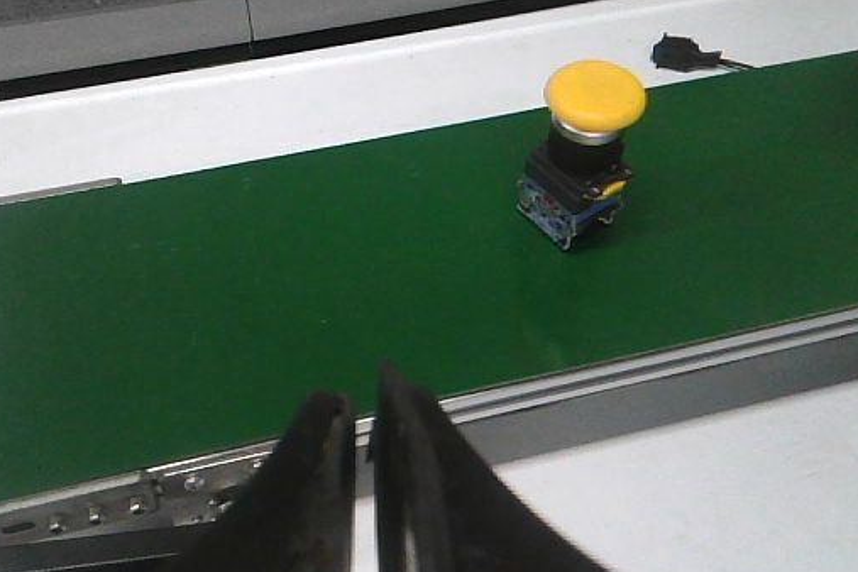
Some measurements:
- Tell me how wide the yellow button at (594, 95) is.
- 36 mm
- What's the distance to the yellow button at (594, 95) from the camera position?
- 313 mm
